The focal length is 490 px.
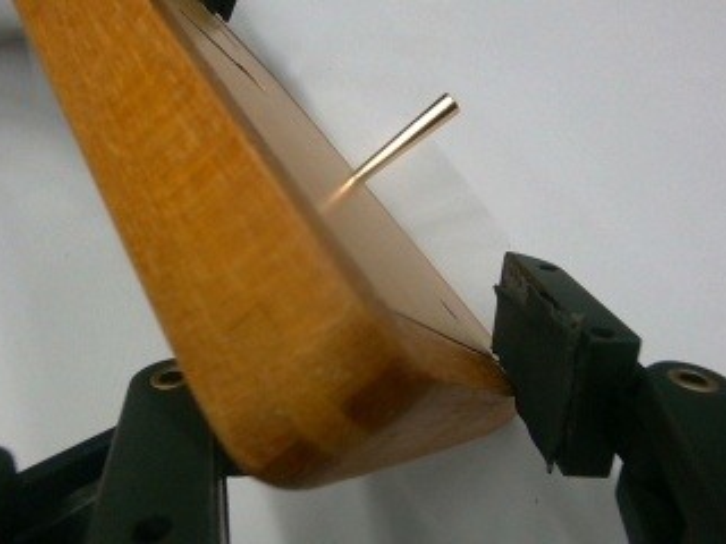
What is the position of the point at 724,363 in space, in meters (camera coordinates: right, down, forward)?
(0.120, 0.031, 0.166)

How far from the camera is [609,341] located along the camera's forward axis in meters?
0.070

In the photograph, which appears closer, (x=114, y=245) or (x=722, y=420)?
(x=722, y=420)

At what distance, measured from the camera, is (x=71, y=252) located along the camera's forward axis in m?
0.172

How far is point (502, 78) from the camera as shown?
24.5 centimetres

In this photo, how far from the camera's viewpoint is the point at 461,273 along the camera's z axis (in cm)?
17.9

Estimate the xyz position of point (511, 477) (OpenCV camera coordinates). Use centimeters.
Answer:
(4.2, 5.9, 14.1)

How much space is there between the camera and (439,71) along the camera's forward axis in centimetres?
24.5

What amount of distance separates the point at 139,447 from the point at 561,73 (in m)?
0.262

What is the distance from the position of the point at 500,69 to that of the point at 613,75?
0.193 feet

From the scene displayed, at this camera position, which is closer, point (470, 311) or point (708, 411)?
point (708, 411)

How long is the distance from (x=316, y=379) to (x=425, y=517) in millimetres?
106

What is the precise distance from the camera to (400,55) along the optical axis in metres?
0.250

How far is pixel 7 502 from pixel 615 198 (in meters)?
0.216

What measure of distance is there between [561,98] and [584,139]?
0.029 meters

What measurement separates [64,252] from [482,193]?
0.159 meters

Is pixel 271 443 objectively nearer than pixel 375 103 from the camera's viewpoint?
Yes

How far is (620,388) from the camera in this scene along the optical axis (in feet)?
0.235

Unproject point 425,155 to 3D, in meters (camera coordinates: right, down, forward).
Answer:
(0.026, -0.050, 0.211)

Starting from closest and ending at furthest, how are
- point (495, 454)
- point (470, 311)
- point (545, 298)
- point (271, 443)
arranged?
point (271, 443) < point (545, 298) < point (495, 454) < point (470, 311)

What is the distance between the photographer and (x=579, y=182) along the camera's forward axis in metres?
0.208

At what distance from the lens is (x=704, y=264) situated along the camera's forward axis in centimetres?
18.9

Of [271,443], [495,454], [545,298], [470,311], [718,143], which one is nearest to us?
[271,443]
